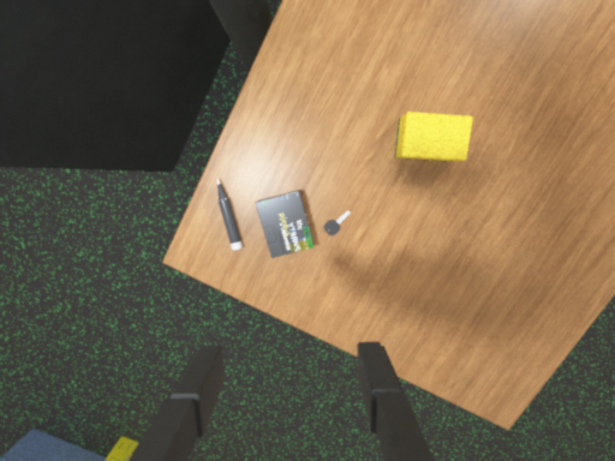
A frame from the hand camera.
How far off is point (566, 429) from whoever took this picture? About 1.462 m
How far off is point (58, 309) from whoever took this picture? About 1.316 m
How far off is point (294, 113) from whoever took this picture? About 0.433 m
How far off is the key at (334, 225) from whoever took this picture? About 0.463 m
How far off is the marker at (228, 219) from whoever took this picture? About 0.446 m
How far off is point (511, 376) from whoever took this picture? About 0.522 m
